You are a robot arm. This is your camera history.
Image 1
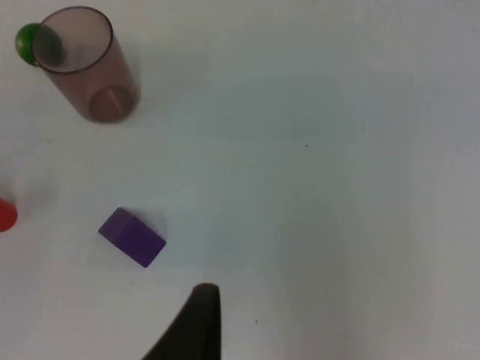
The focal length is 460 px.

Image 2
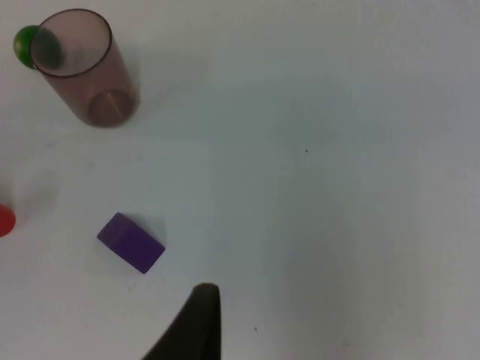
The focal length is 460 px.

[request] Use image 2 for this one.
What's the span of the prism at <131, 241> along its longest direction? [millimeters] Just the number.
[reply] 56
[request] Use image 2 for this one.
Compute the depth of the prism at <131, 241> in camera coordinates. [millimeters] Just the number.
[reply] 381
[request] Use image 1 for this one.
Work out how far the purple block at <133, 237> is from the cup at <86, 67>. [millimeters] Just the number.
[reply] 142
